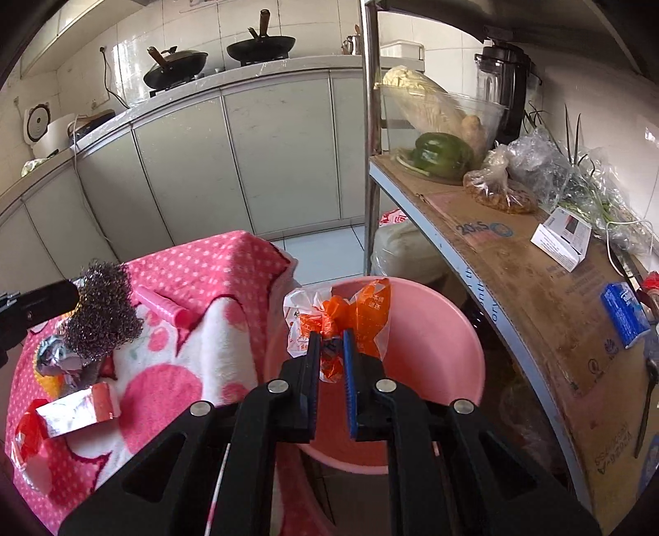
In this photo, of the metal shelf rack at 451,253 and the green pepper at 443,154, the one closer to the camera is the metal shelf rack.
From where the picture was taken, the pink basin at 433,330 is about thirty centimetres away.
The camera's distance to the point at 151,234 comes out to ninety-six centimetres.
